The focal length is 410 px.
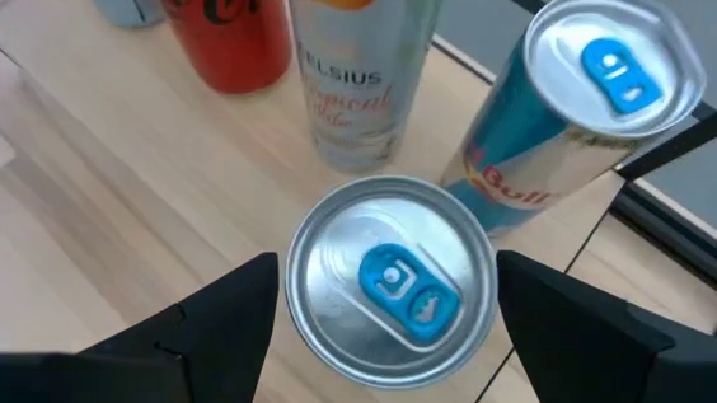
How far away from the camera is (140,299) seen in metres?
0.269

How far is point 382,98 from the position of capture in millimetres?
178

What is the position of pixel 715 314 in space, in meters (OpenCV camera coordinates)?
(0.238, 0.076, 0.277)

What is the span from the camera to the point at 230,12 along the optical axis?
0.200 metres

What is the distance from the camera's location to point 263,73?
25.3 cm

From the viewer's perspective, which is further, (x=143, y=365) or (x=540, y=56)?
(x=540, y=56)

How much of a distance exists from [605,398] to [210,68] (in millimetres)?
239

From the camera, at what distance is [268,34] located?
23.1cm

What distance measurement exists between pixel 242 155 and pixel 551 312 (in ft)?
0.697

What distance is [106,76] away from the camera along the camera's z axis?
0.270 m

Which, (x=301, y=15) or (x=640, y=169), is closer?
(x=301, y=15)

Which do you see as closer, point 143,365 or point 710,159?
point 143,365

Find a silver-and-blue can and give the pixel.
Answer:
(387, 281)

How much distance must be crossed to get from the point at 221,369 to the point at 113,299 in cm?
24.3

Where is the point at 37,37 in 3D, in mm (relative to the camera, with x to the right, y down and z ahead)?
(-222, -113, 277)

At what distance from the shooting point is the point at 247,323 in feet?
0.272

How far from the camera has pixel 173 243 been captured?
0.282m

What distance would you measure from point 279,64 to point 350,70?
0.117m
